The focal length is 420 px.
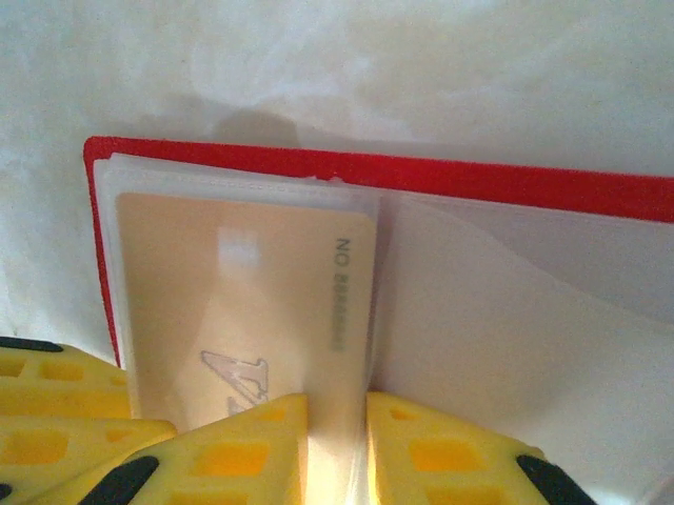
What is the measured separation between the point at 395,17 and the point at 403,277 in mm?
48

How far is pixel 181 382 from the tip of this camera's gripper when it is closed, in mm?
41

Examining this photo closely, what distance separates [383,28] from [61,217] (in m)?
0.13

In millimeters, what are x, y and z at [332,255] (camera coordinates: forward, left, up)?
(81, 1, 0)

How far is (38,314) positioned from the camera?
0.17 metres

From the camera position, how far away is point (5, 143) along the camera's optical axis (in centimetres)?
14.8

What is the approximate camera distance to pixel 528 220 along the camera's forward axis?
7.0cm

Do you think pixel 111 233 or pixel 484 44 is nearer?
pixel 484 44

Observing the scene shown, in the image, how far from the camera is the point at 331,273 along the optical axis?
0.08 meters

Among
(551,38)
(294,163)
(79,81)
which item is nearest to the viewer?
(551,38)

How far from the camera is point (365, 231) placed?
78mm

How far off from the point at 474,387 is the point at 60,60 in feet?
0.47

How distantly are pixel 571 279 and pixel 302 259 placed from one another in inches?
1.90

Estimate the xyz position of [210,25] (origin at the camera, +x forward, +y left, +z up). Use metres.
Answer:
(0.092, 0.029, 0.052)

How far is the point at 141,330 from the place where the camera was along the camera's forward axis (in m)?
0.10

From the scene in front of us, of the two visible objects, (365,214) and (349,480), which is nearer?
(365,214)

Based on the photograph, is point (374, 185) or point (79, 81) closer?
point (374, 185)

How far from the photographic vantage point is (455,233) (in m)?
0.08

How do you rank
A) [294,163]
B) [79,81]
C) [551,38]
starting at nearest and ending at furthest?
[551,38]
[294,163]
[79,81]

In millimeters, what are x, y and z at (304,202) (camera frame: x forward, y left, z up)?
(80, 6, 11)

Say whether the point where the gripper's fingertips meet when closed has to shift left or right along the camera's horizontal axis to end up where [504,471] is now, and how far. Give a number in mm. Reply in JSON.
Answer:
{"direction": "right", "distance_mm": 24}

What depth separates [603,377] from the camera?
0.07 meters

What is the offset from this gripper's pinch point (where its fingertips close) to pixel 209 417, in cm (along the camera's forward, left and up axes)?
(1.0, 3.3, -0.5)

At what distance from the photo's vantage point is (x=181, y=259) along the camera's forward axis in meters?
0.09

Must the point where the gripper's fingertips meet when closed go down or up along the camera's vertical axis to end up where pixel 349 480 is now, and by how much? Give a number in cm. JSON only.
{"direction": "down", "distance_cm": 1.8}

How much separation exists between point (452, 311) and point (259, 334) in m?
0.04

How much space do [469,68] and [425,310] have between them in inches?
1.75
